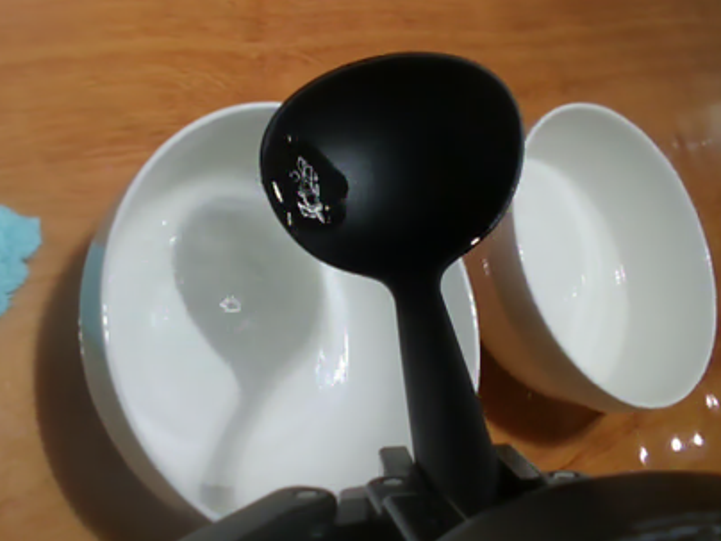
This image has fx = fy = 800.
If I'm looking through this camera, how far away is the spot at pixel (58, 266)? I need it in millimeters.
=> 349 millimeters
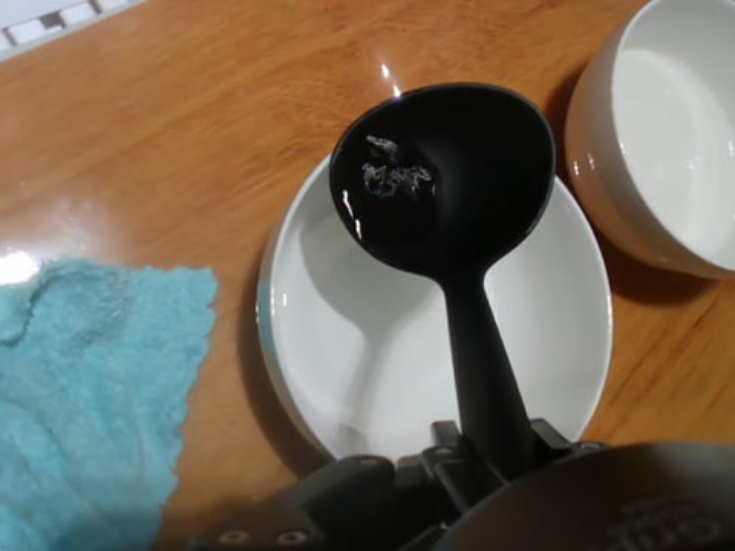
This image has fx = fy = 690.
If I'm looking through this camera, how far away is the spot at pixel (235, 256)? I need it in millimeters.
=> 369 millimeters
